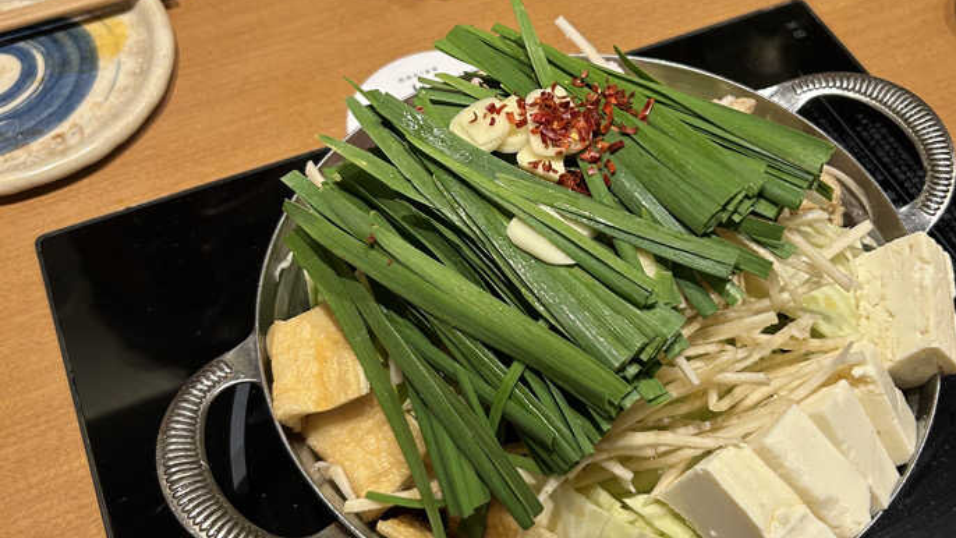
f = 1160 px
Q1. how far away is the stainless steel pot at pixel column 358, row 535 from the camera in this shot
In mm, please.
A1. The camera is 401 mm from the stainless steel pot at pixel column 358, row 535.

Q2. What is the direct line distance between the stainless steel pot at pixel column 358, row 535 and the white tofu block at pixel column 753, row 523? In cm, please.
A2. The distance is about 13.5 cm.

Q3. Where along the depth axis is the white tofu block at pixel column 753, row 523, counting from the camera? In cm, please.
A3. I'd estimate 38.2 cm.

